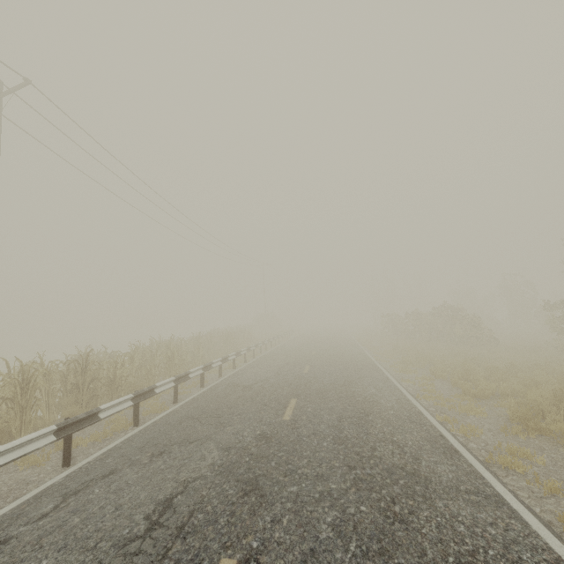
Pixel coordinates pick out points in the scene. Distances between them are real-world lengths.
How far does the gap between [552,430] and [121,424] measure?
34.2 feet

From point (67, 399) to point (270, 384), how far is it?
20.9ft

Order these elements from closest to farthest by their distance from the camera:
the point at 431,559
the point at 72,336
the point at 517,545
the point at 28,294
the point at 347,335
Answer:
the point at 431,559, the point at 517,545, the point at 347,335, the point at 72,336, the point at 28,294

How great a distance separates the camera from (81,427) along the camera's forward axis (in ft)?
18.4

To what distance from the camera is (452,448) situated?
5586 millimetres

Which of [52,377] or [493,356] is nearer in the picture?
[52,377]

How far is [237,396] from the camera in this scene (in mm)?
9398

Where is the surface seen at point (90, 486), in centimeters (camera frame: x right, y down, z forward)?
(-310, 330, 456)

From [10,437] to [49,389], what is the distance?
6.03 ft

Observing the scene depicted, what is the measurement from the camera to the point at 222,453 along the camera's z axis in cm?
540

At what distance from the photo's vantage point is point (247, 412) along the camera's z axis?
7.65m

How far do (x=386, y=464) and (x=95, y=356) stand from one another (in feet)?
40.6

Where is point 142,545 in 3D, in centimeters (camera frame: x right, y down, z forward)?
(-161, 304, 325)

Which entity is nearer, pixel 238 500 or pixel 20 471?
pixel 238 500

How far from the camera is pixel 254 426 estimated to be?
6641 millimetres

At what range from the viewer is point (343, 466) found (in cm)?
482

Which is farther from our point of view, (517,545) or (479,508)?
(479,508)

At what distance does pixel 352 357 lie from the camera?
56.5 feet

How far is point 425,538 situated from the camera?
3279 millimetres

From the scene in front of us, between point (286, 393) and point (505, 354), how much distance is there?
1366 cm

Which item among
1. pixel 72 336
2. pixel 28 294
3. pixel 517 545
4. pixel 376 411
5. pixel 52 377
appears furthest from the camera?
pixel 28 294

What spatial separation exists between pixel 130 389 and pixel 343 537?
29.7 feet
